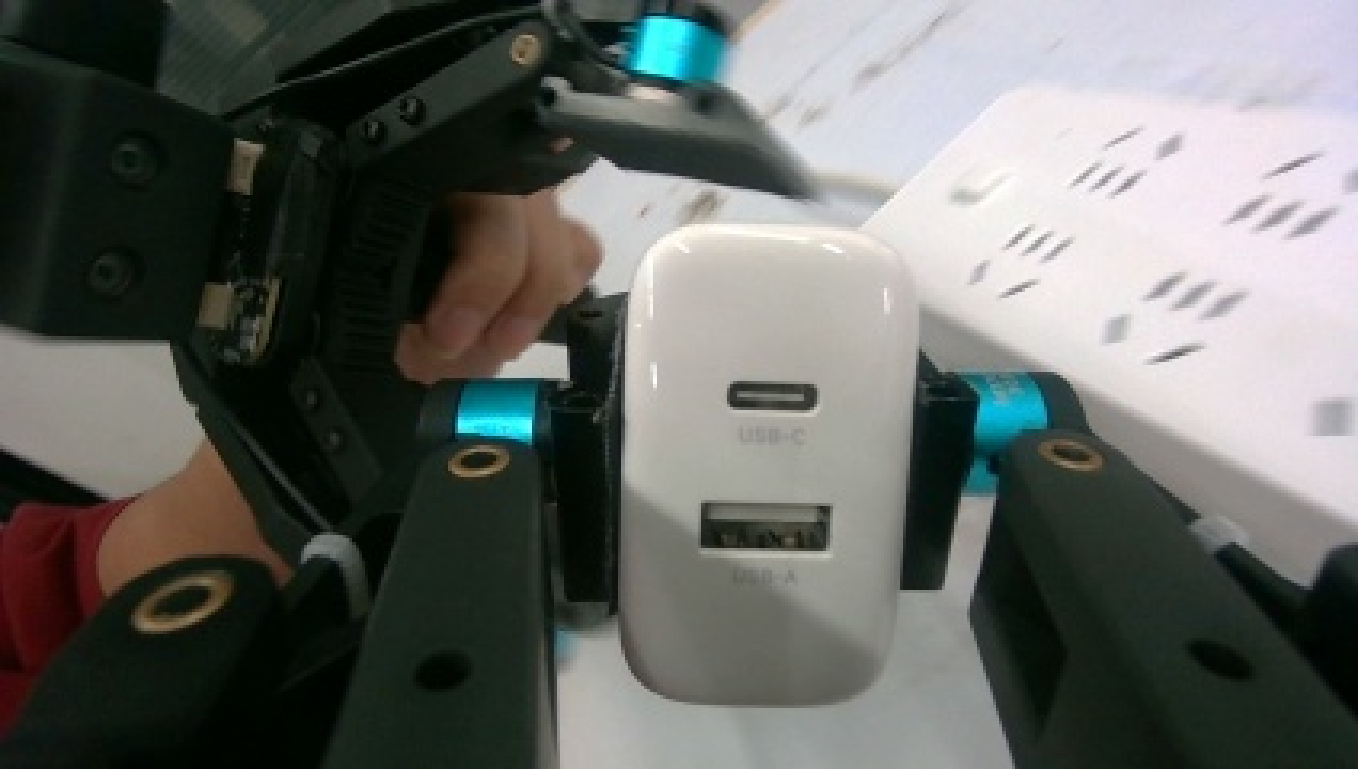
From the image, the width of the charger is estimated at 34 mm.
Based on the photo, the length of the charger is estimated at 59 mm.
From where the picture was taken, the white power strip is about 169 mm away.
